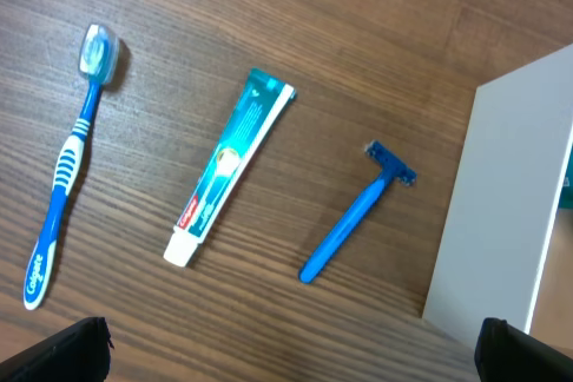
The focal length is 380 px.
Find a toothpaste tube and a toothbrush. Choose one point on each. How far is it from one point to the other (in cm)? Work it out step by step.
Toothpaste tube: at (267, 94), depth ≈ 26.2 cm
Toothbrush: at (99, 51), depth ≈ 23.5 cm
Gap in the image plane ≈ 10.4 cm
Depth gap = 26.2 − 23.5 = 2.7 cm
Total distance = √(gap in the image plane² + depth gap²) = √(10.4² + 2.7²) = 10.7 cm
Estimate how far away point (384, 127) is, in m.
0.28
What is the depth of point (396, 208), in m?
0.28
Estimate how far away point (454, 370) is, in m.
0.29
